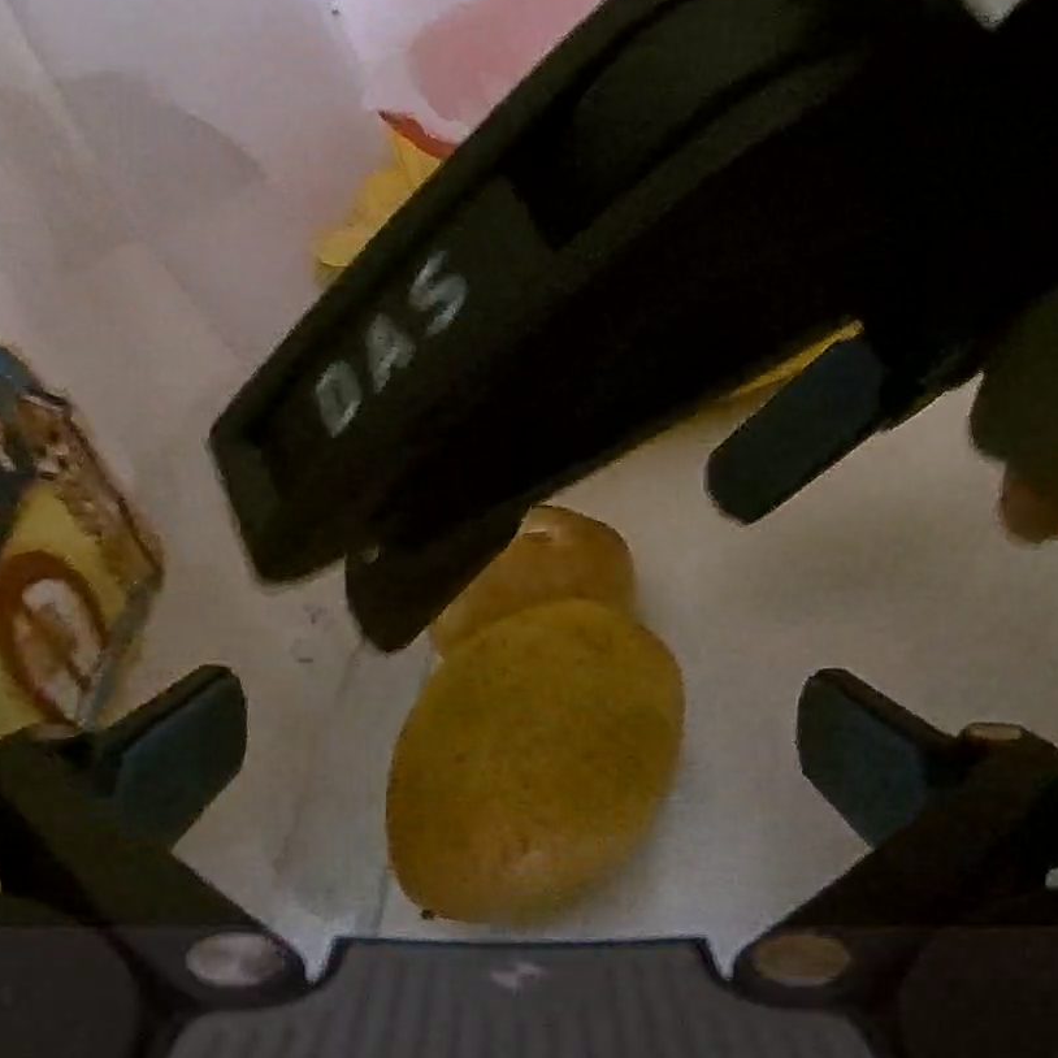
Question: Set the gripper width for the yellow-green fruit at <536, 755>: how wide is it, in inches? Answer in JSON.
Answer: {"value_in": 2.0}

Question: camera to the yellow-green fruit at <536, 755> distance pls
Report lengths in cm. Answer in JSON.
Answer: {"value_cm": 16.4}

